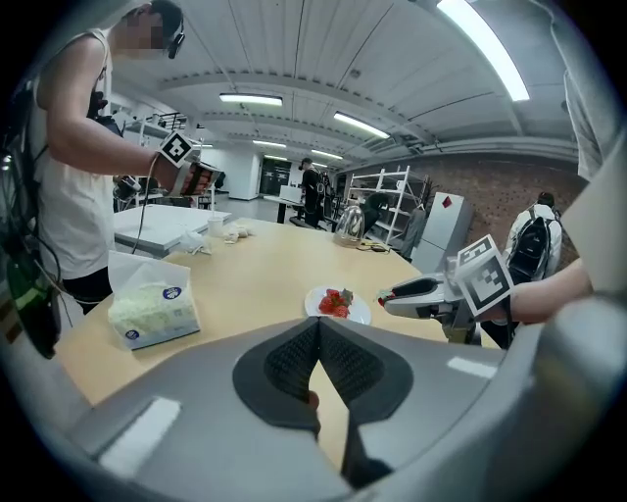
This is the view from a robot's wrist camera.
Q: For this image, determine the depth of point <407, 122>.
A: It's 2.09m away.
Q: Compared with the plate at <356, 315>, is point <239, 191> farther from the camera? Answer yes or no.
A: yes
Q: Guess how far point <426, 151> is from the lens.
A: Somewhere near 2.45m.
Q: What's the depth of point <237, 119> in this frame?
A: It's roughly 2.98m from the lens.
